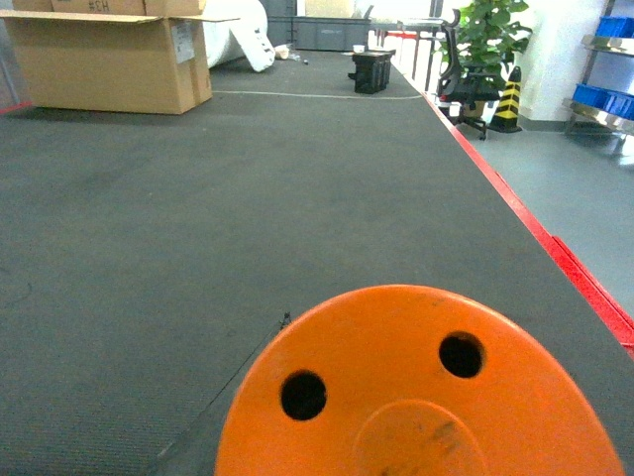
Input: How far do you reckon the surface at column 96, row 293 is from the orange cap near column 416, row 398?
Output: Approximately 18.3 inches
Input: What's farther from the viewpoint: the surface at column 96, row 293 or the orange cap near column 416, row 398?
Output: The surface at column 96, row 293
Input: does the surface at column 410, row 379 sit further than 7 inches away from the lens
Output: No
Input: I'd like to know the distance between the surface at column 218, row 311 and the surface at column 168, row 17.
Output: Approximately 37.1 inches
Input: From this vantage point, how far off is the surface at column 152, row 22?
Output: Approximately 40.3 inches
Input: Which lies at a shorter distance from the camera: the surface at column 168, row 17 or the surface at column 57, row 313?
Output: The surface at column 57, row 313
